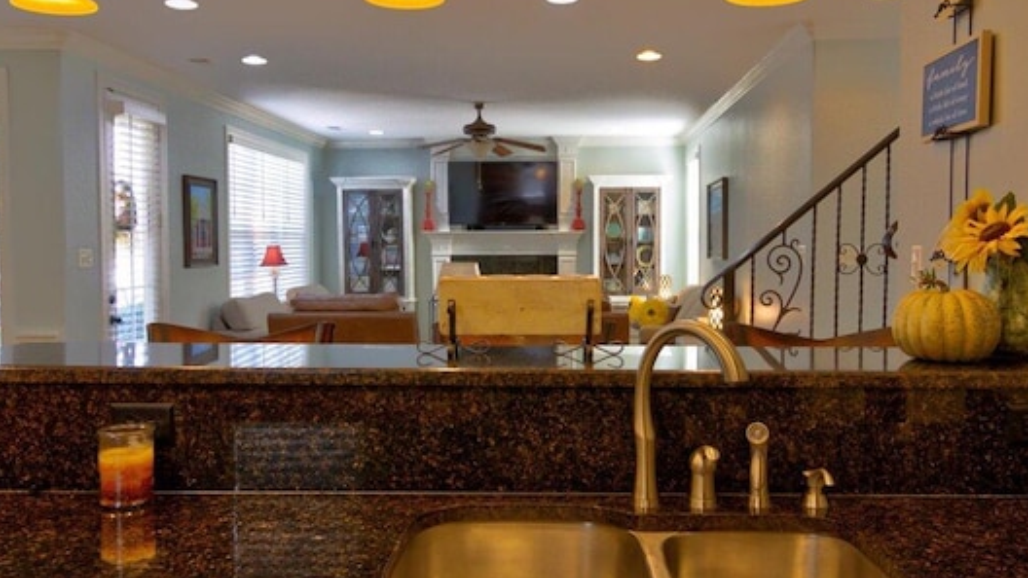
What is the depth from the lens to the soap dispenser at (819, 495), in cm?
129.2
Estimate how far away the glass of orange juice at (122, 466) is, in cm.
130.3
